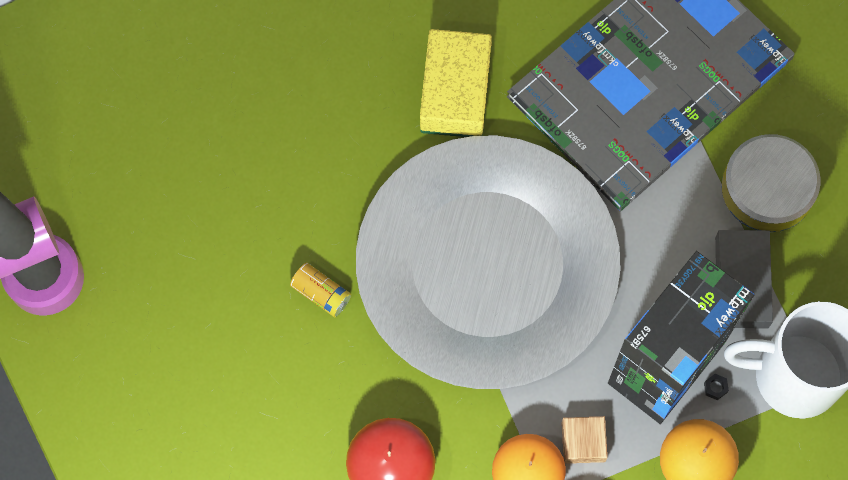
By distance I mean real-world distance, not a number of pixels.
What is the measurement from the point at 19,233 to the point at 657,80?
1.993 feet

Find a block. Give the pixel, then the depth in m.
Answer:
[584, 439], 1.570 m

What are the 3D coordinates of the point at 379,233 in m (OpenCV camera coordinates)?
(-0.040, -0.006, 1.639)

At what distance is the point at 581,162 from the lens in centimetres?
165.6

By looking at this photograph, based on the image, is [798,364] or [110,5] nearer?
[798,364]

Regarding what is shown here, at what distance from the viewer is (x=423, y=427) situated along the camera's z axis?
1601mm

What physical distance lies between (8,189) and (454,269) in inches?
16.49

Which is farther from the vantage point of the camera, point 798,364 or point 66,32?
point 66,32

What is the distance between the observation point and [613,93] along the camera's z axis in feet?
5.498

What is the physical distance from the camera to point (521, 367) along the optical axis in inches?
63.00

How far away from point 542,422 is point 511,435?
0.098ft

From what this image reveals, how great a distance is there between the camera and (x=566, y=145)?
5.451ft

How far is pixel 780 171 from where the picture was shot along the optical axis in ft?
5.343

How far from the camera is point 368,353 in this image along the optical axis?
1621mm

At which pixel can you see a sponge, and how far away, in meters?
(455, 83), 1.654 meters

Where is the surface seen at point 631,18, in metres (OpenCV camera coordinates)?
(0.195, -0.208, 1.698)

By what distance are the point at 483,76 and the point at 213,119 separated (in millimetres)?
256

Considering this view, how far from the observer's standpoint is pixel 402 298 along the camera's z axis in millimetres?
1625
